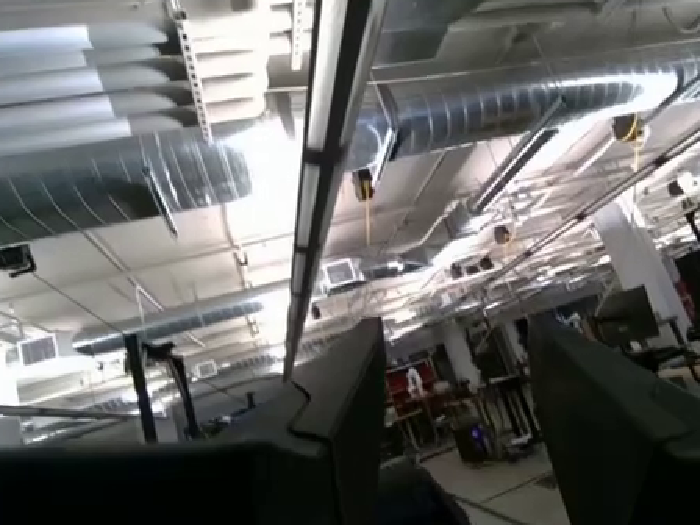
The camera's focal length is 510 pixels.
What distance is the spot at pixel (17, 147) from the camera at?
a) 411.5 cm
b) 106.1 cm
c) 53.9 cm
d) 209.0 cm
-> d
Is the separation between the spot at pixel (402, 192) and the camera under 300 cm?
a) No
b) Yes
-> a
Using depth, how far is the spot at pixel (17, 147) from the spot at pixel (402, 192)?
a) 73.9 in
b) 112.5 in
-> b
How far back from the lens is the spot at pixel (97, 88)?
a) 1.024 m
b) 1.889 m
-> b
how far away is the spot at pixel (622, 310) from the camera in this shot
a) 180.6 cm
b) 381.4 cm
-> b
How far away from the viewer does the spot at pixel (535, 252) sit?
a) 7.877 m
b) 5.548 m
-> b
